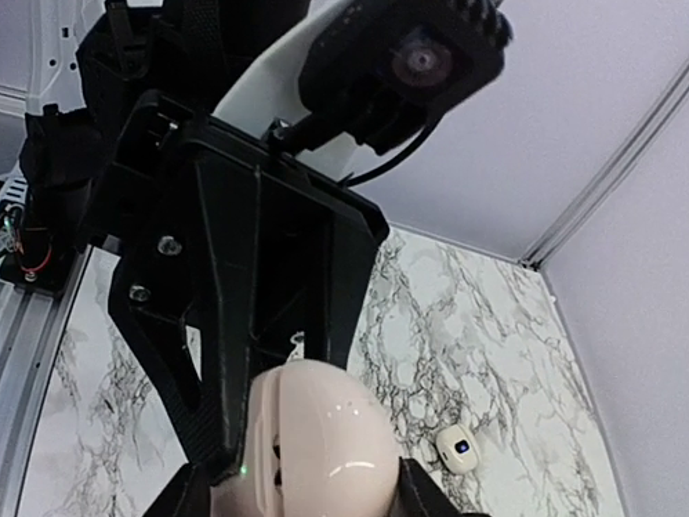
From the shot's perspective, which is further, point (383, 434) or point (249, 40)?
point (249, 40)

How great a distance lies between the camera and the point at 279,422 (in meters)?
0.09

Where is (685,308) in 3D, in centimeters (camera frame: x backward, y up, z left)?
(-56.8, -7.6, -49.6)

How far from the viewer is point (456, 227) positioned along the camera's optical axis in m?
0.81

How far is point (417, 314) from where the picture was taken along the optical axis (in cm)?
59.7

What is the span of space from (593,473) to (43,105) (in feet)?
2.47

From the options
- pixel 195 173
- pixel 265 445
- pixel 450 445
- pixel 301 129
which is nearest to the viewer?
pixel 265 445

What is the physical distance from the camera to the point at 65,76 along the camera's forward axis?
0.31 meters

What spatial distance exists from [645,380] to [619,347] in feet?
0.25

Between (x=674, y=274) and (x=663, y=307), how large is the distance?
5.1 centimetres

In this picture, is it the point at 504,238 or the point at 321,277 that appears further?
the point at 504,238

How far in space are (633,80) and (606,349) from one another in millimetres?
425

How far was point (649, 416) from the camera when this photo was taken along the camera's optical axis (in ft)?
1.88

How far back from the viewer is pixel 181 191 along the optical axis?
4.70 inches

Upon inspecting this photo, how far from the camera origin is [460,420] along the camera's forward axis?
1.683ft

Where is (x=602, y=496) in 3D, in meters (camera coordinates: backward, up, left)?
(-0.527, -0.319, -0.355)

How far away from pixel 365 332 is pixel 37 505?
0.38 m

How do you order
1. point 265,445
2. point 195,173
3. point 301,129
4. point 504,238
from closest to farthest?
1. point 265,445
2. point 195,173
3. point 301,129
4. point 504,238

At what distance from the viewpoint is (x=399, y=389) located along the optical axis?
19.87 inches

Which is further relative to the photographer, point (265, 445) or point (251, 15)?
point (251, 15)

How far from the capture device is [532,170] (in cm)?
73.9

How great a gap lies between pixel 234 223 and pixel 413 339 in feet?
1.55

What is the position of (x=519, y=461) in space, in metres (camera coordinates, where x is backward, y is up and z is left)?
(-0.511, -0.240, -0.213)
